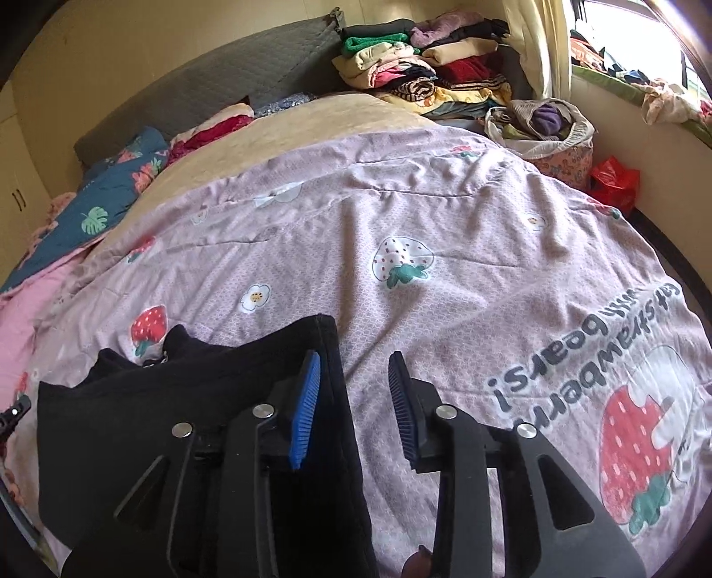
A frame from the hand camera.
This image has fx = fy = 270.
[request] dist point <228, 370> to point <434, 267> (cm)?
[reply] 17.4 cm
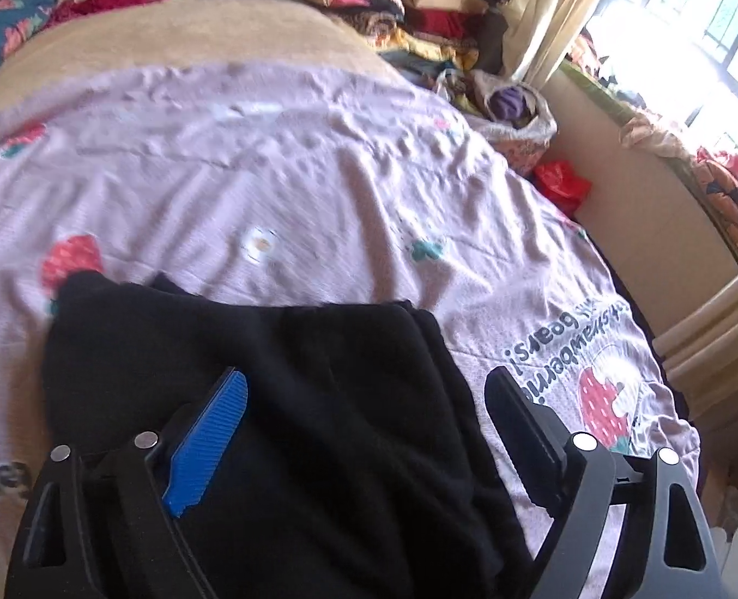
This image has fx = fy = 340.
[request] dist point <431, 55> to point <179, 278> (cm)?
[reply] 152.6 cm
